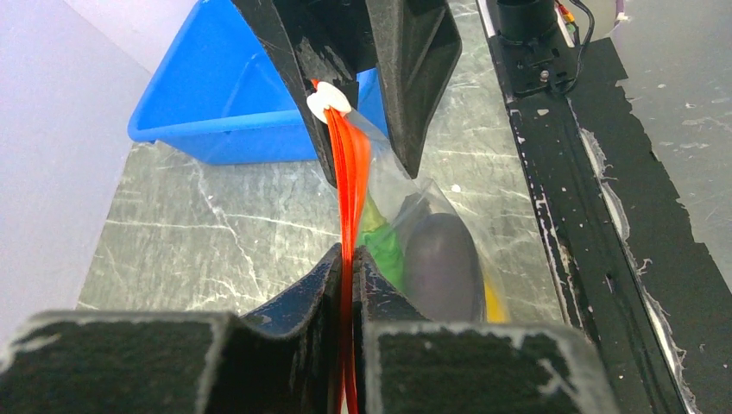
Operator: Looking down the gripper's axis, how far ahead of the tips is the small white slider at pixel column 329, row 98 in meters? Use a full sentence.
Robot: The forward distance from the fingertips along the tool axis to the small white slider at pixel column 329, row 98 is 0.050 metres.
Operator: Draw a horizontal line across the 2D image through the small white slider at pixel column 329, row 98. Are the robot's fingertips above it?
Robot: No.
